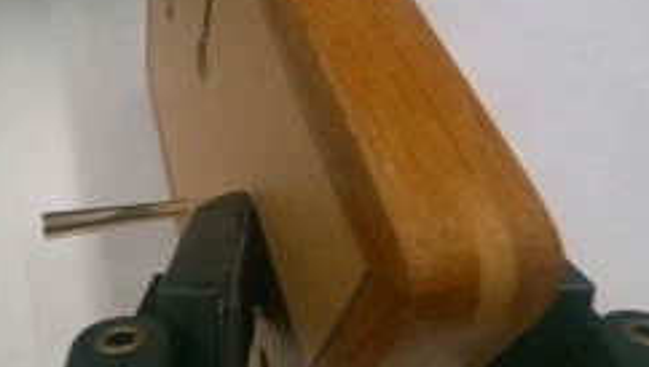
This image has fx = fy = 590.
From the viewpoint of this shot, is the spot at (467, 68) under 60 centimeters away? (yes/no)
Yes.
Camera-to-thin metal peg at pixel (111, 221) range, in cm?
Roughly 19.3 centimeters.
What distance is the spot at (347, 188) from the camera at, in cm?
Roughly 6.1 centimeters.
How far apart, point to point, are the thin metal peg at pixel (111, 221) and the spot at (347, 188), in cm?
Roughly 15.2 centimeters.
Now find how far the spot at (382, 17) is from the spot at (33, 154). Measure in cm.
Roughly 19.1 centimeters.
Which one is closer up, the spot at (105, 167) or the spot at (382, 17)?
The spot at (382, 17).
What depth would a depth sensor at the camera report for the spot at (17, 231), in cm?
Roughly 20.1 centimeters.
